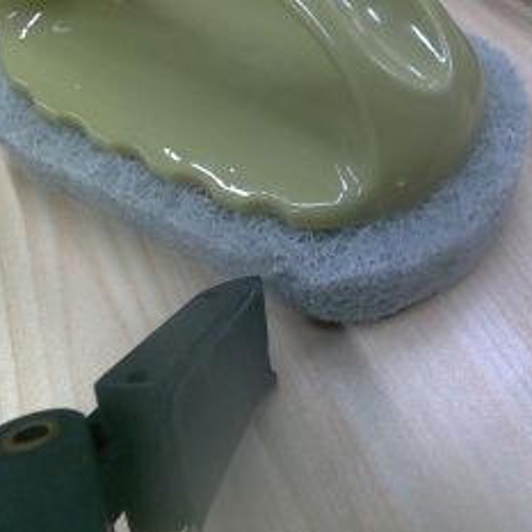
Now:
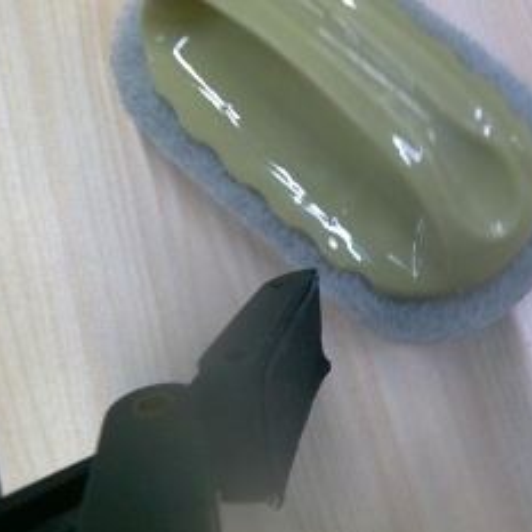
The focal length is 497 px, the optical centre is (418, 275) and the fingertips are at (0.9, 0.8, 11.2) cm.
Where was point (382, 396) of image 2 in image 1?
[341, 411]
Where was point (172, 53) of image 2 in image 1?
[23, 33]
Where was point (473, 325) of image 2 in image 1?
[434, 240]
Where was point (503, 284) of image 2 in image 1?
[463, 190]
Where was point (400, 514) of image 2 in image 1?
out of view
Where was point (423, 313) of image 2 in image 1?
[362, 239]
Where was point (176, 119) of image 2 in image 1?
[32, 104]
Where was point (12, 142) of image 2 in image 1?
out of view
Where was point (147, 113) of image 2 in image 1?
out of view
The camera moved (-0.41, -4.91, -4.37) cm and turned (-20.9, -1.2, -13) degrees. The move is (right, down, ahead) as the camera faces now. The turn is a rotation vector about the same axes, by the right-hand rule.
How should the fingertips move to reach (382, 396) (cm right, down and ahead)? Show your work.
Same point in image 1: (341, 411)
Lens distortion: small
With the camera's turn undone = (341, 411) rotated by (20.9, 1.2, 13) degrees = (346, 209)
Shift in y = 209 − 396 = -187 px
Pixels from centre = 209 − 275 = -66 px
Depth = (focal length × move down − pixels from centre × move ahead) / shift = (497 × (-4.91) − (-66) × (-4.37)) / (-187) = (-2440.27 − 288.42) / (-187) = -2728.69 / (-187) = 14.6 cm
Right of the camera = (x − centre x) × depth / focal length = (382 − 418) × 14.6 / 497 = -1.1 cm
Down from the camera = (y − centre y) × depth / focal length = (396 − 275) × 14.6 / 497 = 3.6 cm
Offset = (right, down, depth) − fingertips = (-1.1, 3.6, 14.6) − (0.9, 0.8, 11.2) = (-2.0, 2.8, 3.4) cm
If I closed now, would that point be between the fingertips? no
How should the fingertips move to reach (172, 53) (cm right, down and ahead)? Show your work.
Same point in image 1: (23, 33)
Lens distortion: small
With the camera's turn undone = (23, 33) rotated by (20.9, 1.2, 13) degrees = (12, -374)
Shift in y = -374 − 53 = -427 px
Pixels from centre = -374 − 275 = -649 px
Depth = (focal length × move down − pixels from centre × move ahead) / shift = (497 × (-4.91) − (-649) × (-4.37)) / (-427) = (-2440.27 − 2836.13) / (-427) = -5276.4 / (-427) = 12.4 cm
Right of the camera = (x − centre x) × depth / focal length = (172 − 418) × 12.4 / 497 = -6.1 cm
Down from the camera = (y − centre y) × depth / focal length = (53 − 275) × 12.4 / 497 = -5.5 cm
Offset = (right, down, depth) − fingertips = (-6.1, -5.5, 12.4) − (0.9, 0.8, 11.2) = (-7.0, -6.3, 1.2) cm
If I closed now, would that point be between the fingertips? no
